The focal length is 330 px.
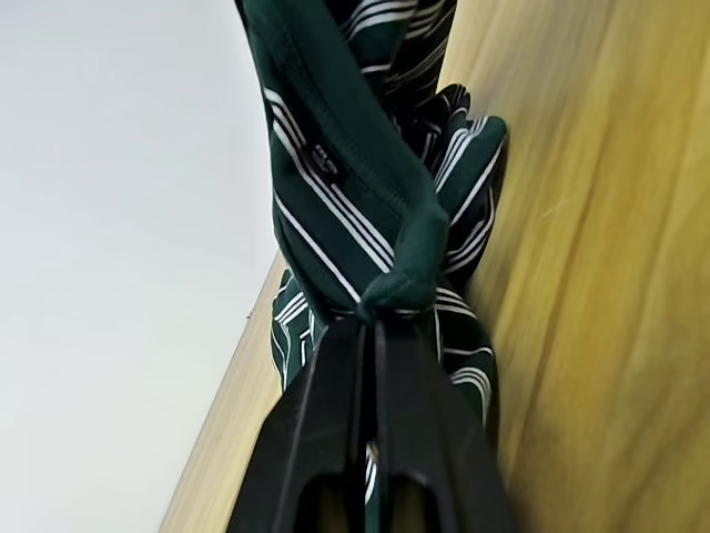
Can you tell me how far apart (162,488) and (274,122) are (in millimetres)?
771

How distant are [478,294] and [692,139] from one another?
0.233 ft

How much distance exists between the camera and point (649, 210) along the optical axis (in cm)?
8.9

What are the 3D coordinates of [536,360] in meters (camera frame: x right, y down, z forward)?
(0.052, 0.021, 0.099)

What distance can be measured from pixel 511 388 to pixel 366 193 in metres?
0.077

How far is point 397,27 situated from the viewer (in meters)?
0.114

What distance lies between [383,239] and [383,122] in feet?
0.121

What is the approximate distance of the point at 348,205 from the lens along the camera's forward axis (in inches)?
4.50

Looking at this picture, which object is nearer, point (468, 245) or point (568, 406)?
point (568, 406)

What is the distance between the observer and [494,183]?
0.135 m

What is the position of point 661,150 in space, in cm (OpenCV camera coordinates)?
(8.3, -3.8, 9.2)

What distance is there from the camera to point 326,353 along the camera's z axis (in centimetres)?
7.2

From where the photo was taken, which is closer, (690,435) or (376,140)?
(690,435)

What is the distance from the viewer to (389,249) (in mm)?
113

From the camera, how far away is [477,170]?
135 mm

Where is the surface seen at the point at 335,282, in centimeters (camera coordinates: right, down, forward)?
(-0.8, -0.2, 11.4)

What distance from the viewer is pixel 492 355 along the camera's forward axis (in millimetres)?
106

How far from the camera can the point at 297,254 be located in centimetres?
11.7

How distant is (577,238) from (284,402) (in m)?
0.097

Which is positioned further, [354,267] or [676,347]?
[354,267]

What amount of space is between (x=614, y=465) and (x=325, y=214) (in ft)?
0.336
